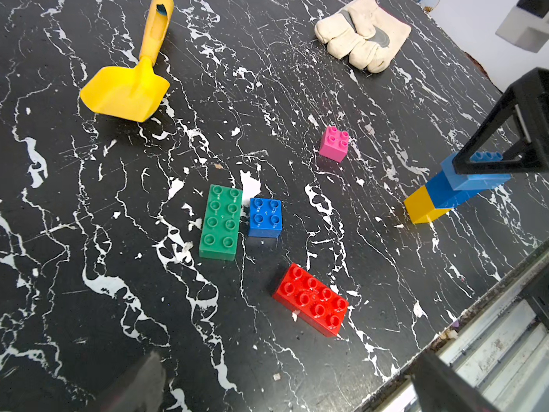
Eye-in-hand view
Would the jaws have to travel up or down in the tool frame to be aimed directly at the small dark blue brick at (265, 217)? down
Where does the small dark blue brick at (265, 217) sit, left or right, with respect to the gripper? left
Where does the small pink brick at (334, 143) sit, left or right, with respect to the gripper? right
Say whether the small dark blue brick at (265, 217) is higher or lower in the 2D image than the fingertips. higher
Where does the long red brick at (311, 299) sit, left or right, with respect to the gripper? right
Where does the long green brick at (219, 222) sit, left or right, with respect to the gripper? left
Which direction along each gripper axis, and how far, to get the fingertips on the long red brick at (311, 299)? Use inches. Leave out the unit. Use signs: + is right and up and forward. 0.7, -3.0, 4.5
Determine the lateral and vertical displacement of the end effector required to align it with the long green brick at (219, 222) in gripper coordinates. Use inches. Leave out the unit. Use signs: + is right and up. -2.5, -0.8
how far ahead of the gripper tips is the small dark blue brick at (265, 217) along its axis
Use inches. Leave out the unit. 6.4
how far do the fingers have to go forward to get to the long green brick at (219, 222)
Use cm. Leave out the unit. 14.7
